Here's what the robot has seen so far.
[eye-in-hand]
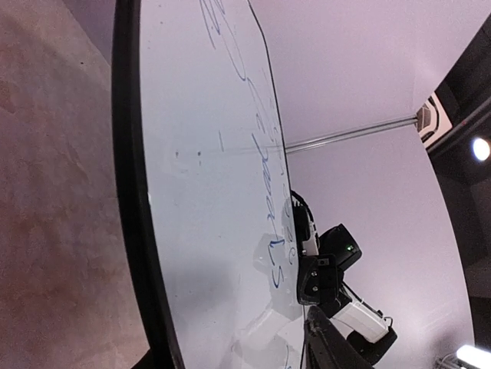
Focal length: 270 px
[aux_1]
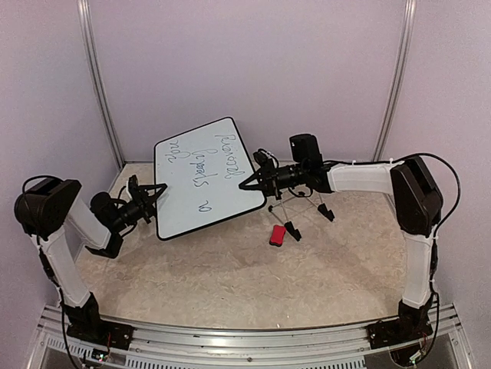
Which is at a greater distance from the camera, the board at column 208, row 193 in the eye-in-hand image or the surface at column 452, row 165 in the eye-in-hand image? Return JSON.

{"answer": "surface at column 452, row 165 in the eye-in-hand image"}

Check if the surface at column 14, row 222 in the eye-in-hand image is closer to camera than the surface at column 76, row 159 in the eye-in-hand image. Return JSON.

{"answer": true}

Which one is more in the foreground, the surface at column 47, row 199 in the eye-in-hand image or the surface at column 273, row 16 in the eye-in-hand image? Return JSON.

{"answer": "surface at column 47, row 199 in the eye-in-hand image"}

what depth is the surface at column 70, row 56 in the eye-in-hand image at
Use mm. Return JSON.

{"answer_mm": 261}

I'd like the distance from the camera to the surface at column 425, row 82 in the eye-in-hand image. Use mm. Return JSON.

{"answer_mm": 730}

